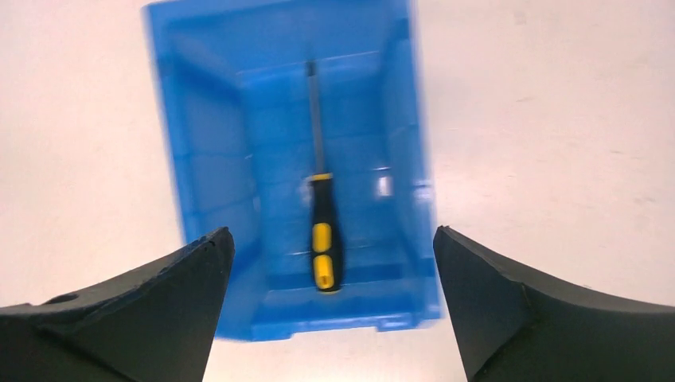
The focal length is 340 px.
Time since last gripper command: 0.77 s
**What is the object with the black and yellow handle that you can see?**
It is a screwdriver with a long, thin metal shaft.

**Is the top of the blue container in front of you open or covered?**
The top of the blue container is open.

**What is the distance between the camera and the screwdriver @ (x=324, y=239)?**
Approximately 291 mm

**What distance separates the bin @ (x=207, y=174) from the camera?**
Approximately 236 mm

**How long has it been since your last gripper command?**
0.77 s

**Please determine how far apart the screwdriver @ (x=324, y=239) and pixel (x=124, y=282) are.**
Approximately 208 mm

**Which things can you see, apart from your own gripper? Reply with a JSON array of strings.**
["blue plastic bin", "screwdriver", "pale surface"]

